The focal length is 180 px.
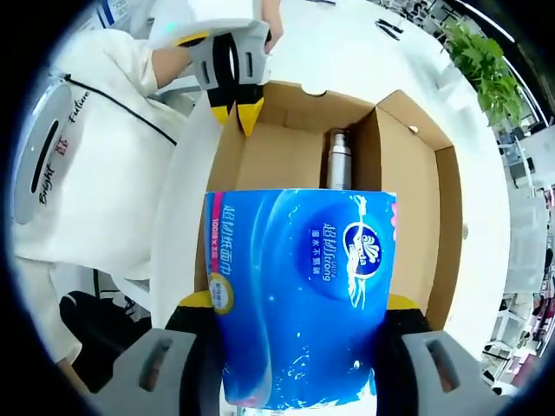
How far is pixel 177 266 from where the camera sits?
208 millimetres

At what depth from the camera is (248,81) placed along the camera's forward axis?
0.139 meters

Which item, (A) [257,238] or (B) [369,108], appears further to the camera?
(B) [369,108]

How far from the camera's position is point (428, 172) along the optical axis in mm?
207

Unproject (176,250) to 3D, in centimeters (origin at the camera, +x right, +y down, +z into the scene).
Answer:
(-16.0, 5.4, 21.1)

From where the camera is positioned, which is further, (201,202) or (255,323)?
(201,202)

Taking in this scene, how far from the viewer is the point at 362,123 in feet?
0.676

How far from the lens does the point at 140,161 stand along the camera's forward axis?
0.197 meters

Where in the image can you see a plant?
(482, 69)

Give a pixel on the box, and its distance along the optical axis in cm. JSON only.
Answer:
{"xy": [416, 251], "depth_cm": 18.1}

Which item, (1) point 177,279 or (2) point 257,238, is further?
(1) point 177,279

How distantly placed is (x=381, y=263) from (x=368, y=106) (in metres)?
0.193

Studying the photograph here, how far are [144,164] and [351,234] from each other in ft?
0.964

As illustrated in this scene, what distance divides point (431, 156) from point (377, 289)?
0.265 m

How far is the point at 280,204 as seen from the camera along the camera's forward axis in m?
0.073

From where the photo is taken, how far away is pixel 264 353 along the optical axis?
0.061 metres

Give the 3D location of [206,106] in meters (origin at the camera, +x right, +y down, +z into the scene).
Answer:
(-0.144, -0.176, 0.244)

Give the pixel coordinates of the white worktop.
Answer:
[347,52]

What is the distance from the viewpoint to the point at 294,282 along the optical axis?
66 millimetres

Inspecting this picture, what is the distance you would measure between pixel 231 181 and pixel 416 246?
0.781 ft

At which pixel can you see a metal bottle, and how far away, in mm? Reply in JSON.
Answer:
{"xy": [337, 160], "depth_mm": 226}

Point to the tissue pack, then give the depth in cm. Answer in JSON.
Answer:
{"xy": [299, 295], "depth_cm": 6.5}
